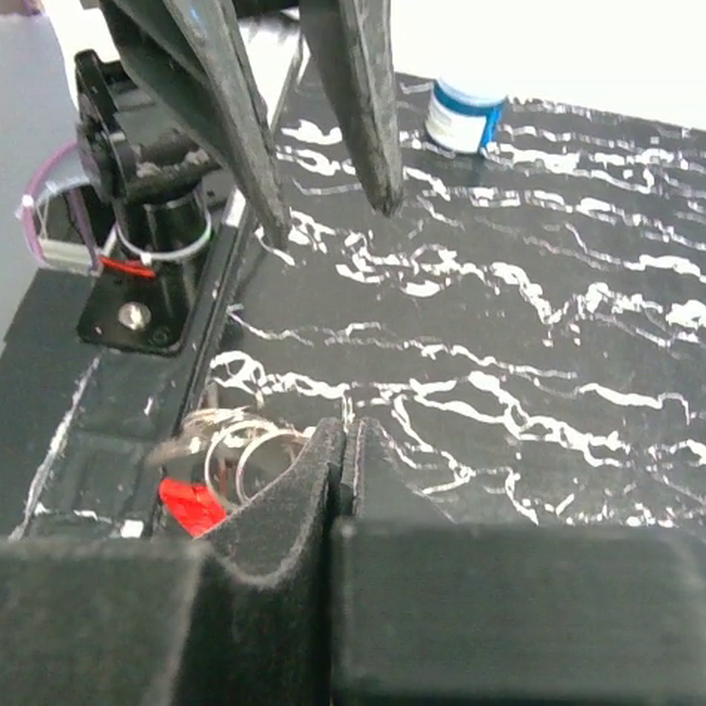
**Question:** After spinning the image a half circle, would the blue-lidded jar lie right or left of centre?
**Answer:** Left

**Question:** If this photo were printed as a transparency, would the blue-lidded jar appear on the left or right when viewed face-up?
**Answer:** Right

